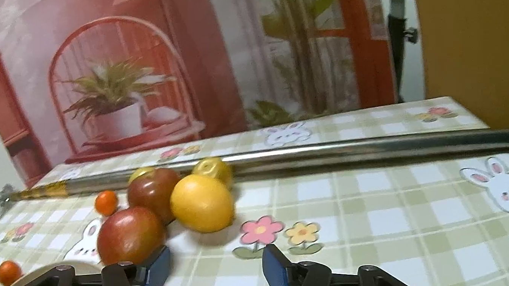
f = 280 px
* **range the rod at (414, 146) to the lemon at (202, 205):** 24.3 cm
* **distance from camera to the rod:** 25.8 cm
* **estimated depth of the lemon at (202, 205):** 25.5 cm
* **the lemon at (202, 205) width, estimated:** 6.0 cm
